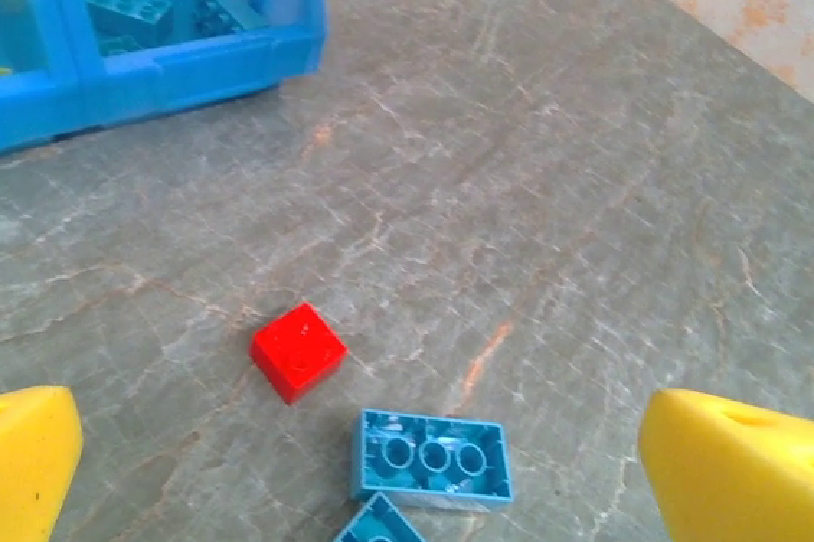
(1) Listing the red lego @ (296, 351) and the blue brick @ (123, 9) by position from left to right, someone accidentally reversed the order. Which ended up last, the blue brick @ (123, 9) or the red lego @ (296, 351)?
Solution: The blue brick
(2) Suppose the frame gets spun around a half turn. Would the red lego @ (296, 351) then be to the right or left of the light blue lego @ (427, 461)?
Solution: Right
(3) To reach the blue brick @ (123, 9) from the image centre, should the gripper move away from or towards the image's right edge?
Solution: Away from
